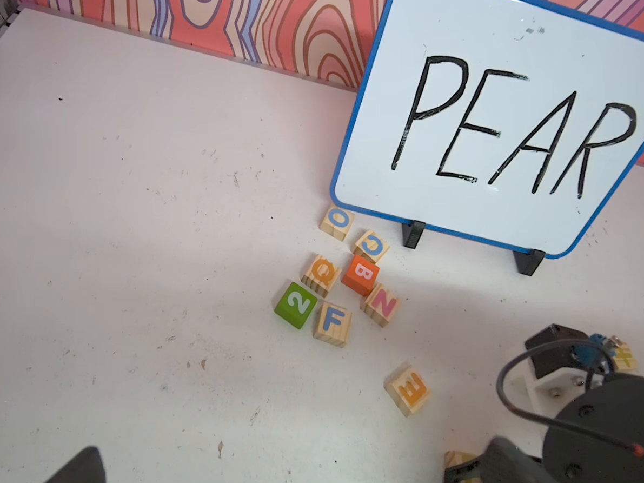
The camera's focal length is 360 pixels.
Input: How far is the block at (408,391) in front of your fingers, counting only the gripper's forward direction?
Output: The block at (408,391) is 7.0 in ahead.
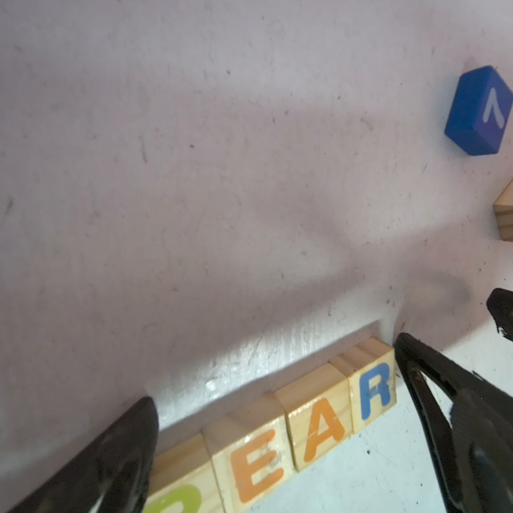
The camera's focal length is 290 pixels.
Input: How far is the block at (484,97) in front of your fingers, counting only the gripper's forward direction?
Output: The block at (484,97) is 3.7 in ahead.
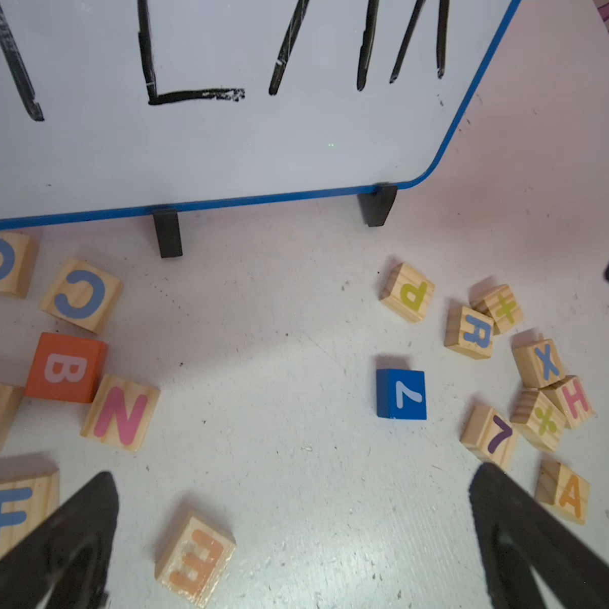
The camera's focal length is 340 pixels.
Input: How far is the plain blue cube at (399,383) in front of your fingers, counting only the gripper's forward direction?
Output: The plain blue cube at (399,383) is 4.5 in ahead.
